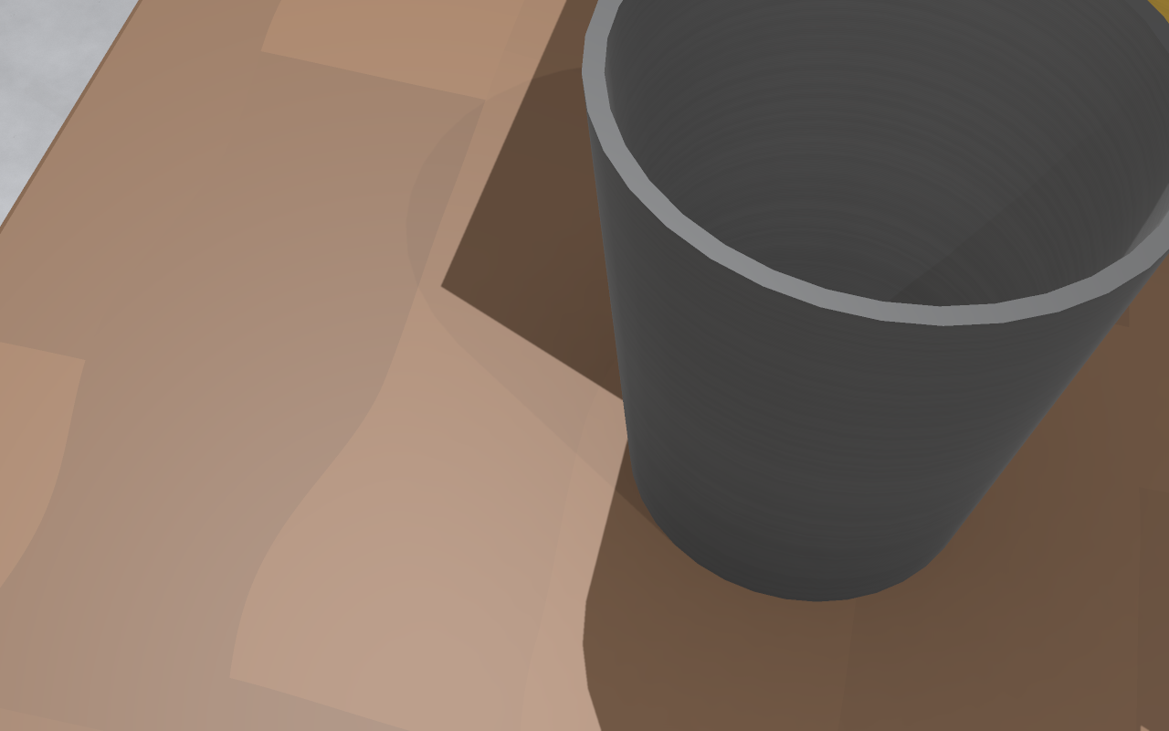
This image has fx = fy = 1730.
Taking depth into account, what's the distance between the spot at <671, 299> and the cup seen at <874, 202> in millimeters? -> 78 mm
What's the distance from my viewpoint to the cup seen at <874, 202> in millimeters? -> 290 mm
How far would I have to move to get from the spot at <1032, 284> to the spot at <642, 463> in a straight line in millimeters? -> 67 mm
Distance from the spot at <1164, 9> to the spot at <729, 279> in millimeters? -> 162 mm
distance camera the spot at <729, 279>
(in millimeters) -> 209 mm
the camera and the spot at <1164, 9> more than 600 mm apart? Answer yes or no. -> no
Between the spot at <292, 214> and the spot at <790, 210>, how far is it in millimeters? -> 95 mm
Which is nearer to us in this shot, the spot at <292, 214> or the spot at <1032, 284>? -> the spot at <1032, 284>
